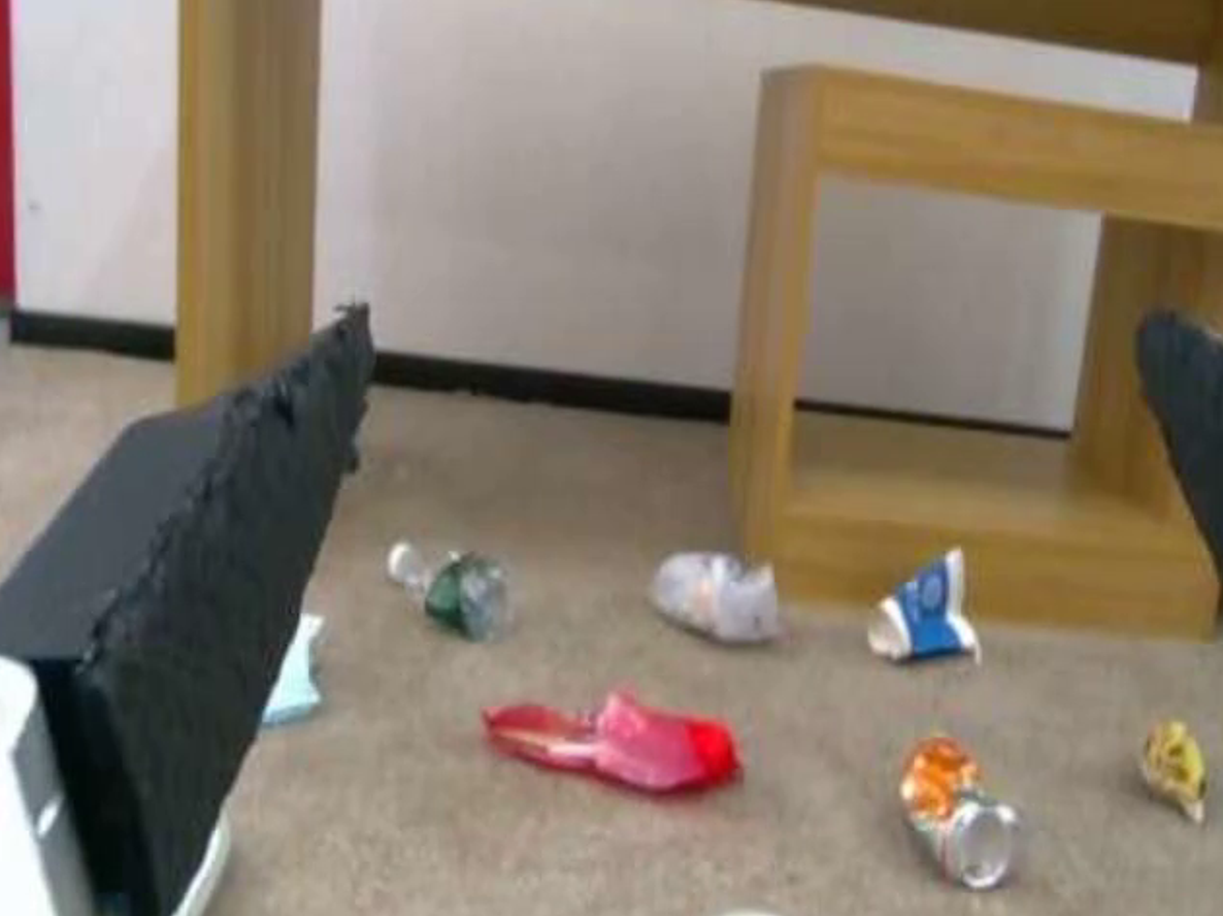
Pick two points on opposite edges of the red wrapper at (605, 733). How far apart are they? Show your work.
Real size ≈ 20.7 cm
Edges: (503, 708), (738, 767)
Apparent size = √((738 − 503)² + (767 − 708)²) = 242 px
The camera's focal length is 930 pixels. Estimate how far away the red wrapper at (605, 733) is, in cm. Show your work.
Distance = focal length × real size ÷ apparent size = 930 × 20.7 ÷ 242 = 79.5 cm
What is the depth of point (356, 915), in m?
0.630
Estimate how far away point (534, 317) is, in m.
1.659
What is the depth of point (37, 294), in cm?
158.5
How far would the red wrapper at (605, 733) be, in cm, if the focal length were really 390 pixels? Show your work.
Distance = focal length × real size ÷ apparent size = 390 × 20.7 ÷ 242 = 33.4 cm
